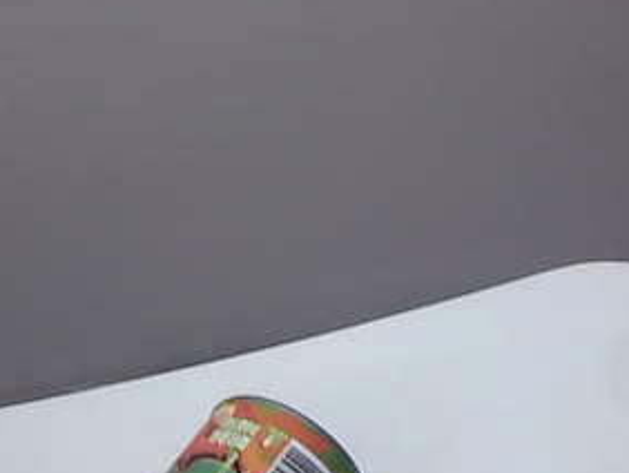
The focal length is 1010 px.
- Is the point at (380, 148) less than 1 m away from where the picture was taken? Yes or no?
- yes
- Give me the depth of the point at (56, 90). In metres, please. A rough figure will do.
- about 0.82 m
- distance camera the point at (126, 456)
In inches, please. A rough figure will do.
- about 18 in
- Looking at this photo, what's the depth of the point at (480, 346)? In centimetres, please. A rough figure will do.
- about 45 cm
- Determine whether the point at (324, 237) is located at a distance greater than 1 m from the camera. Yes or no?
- no
